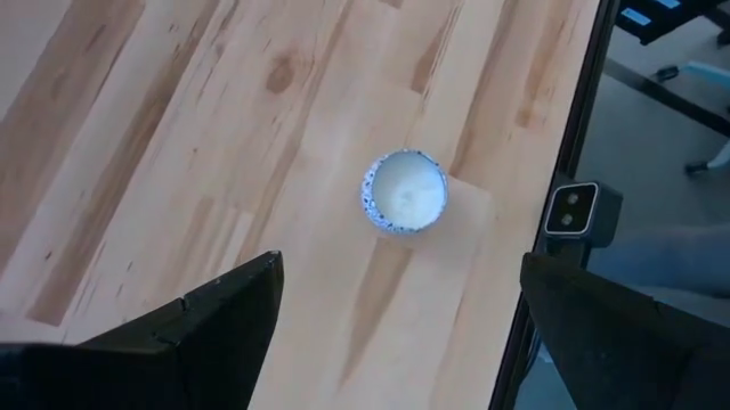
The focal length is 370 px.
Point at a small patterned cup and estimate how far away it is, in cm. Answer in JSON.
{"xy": [412, 155], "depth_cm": 27.6}
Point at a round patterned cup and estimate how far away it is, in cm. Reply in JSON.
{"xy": [404, 189], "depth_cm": 27.9}
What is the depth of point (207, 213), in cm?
27.2
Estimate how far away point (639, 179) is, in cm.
148.0
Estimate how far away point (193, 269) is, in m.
0.266
